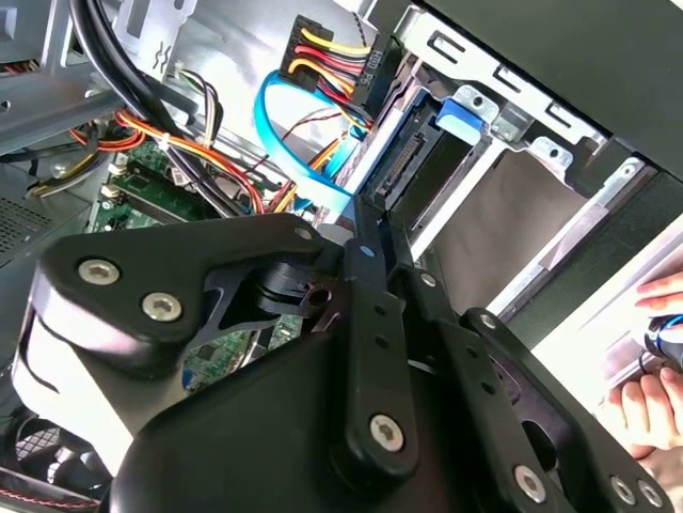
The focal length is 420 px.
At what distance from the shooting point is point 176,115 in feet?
1.01

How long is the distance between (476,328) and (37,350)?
3.85 inches

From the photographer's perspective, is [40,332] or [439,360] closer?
[40,332]

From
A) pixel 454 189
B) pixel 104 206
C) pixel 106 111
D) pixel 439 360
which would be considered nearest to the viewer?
pixel 439 360

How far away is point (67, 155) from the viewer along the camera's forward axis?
32.1 cm

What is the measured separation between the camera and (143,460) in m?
0.05

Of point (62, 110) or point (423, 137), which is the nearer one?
point (423, 137)

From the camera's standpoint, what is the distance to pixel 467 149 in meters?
0.16

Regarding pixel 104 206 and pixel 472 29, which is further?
pixel 104 206

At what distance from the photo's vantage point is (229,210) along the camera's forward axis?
0.27 meters

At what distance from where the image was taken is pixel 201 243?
0.09 metres

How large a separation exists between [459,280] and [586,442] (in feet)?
0.61

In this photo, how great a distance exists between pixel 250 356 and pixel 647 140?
0.904 ft

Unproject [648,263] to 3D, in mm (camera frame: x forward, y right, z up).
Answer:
(354, 261, -8)

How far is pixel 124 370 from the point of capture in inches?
2.63

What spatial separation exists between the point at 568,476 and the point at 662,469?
61.5 centimetres

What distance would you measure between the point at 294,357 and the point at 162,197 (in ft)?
0.88

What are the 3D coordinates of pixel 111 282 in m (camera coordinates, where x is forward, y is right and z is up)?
(0.070, -0.038, -0.005)

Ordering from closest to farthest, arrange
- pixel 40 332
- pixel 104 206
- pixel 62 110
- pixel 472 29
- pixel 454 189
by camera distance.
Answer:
1. pixel 40 332
2. pixel 472 29
3. pixel 454 189
4. pixel 62 110
5. pixel 104 206

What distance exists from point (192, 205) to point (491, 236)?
0.21 m

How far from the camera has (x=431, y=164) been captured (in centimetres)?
16.9

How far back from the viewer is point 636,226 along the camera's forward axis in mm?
152

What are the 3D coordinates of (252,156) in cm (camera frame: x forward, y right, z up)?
(32.9, -6.9, 7.6)
